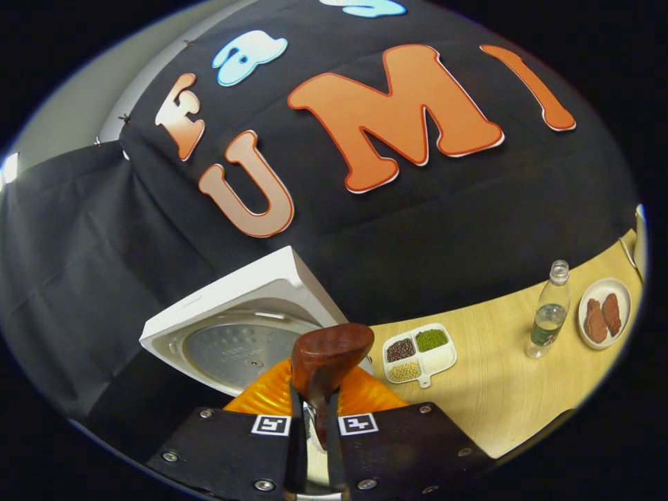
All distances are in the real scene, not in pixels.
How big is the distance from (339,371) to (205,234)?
2.424 feet

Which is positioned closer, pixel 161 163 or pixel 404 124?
pixel 404 124

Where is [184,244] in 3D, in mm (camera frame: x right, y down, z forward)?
(-542, -28, 680)

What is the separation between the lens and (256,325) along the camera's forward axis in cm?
16.8

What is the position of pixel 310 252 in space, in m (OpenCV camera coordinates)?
(-0.060, 0.005, 0.579)

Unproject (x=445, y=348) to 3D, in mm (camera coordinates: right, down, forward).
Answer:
(245, 232, 393)

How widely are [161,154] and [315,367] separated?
2.830ft

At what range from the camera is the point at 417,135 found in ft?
1.15

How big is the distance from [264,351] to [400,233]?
15.30 inches

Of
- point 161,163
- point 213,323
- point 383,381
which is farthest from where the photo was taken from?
point 161,163

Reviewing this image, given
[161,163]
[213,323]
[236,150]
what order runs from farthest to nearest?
[161,163], [236,150], [213,323]

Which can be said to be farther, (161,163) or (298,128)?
(161,163)

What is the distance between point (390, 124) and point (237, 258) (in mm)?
616

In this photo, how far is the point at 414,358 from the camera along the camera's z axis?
41.4cm

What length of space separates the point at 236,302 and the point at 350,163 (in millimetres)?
386

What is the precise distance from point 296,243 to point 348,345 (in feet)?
1.68

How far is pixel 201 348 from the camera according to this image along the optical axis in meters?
0.19

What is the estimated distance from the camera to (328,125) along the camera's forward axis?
15.15 inches

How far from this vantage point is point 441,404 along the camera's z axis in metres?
0.28

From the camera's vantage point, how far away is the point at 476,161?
33.9cm

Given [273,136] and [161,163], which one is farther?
[161,163]

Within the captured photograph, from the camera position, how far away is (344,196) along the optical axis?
1.539 feet

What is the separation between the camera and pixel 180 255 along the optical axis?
653mm
